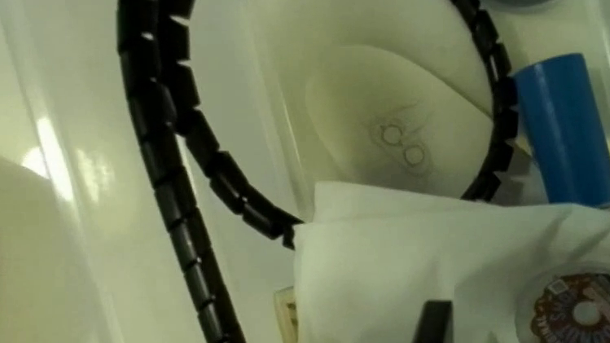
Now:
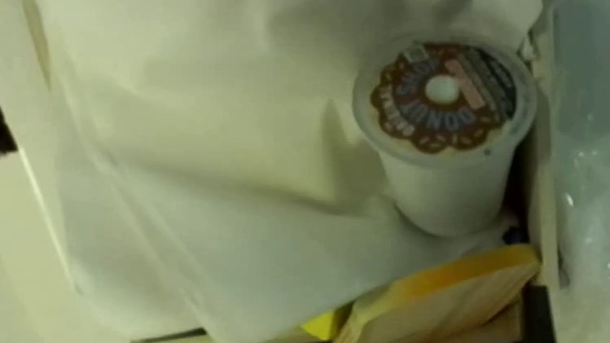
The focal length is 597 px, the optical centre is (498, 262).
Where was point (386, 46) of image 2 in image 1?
[533, 284]
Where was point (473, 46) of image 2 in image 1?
[601, 273]
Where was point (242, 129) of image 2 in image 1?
out of view
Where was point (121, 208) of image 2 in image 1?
out of view
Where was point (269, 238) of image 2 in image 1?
out of view
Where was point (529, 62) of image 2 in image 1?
out of view
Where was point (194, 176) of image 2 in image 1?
out of view
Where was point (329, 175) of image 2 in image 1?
out of view
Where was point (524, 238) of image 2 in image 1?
out of view
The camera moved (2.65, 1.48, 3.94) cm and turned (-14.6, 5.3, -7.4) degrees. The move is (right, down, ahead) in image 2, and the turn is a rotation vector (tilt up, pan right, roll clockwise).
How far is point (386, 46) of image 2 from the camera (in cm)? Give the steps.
In image 1: (533, 284)
Lens distortion: small
Corrected for the turn = (533, 284) rotated by (14.6, -5.3, 7.4) degrees = (485, 131)
Shift in x = 485 − 386 = 99 px
Pixels from centre = 485 − 498 = -13 px
Depth = (focal length × move right − pixels from centre × move ahead) / shift = (597 × 2.65 − (-13) × 3.94) / 99 = (1582.05 − (-51.22)) / 99 = 1633.27 / 99 = 16.5 cm
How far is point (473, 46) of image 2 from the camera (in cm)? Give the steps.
In image 1: (601, 273)
Lens distortion: small
Corrected for the turn = (601, 273) rotated by (14.6, -5.3, 7.4) degrees = (554, 129)
Shift in y = 129 − 46 = 83 px
Pixels from centre = 129 − 262 = -133 px
Depth = (focal length × move down − pixels from centre × move ahead) / shift = (597 × 1.48 − (-133) × 3.94) / 83 = (883.56 − (-524.02)) / 83 = 1407.58 / 83 = 17.0 cm
